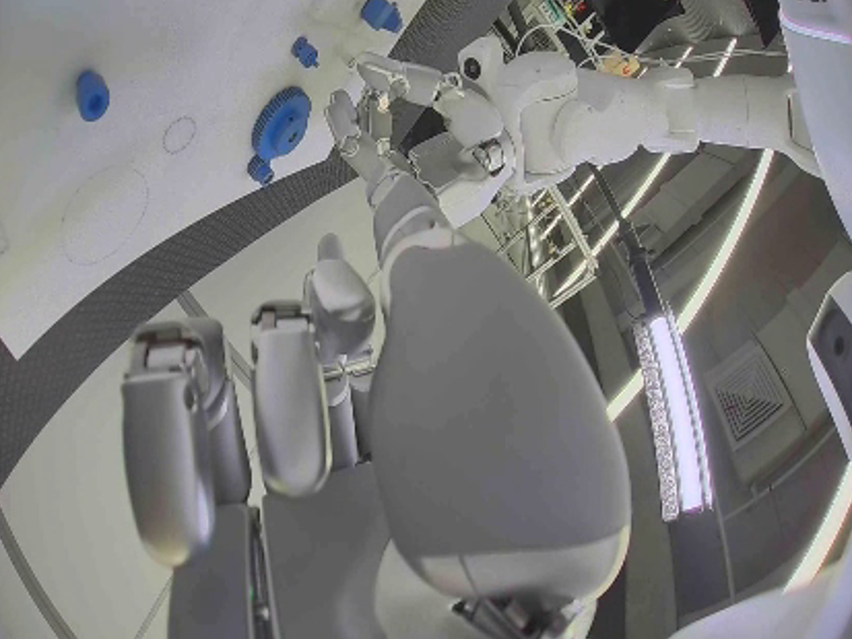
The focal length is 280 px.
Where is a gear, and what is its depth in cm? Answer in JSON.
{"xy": [283, 122], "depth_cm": 20.8}
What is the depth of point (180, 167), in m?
0.154
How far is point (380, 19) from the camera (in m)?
0.185
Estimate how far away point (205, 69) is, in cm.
11.8
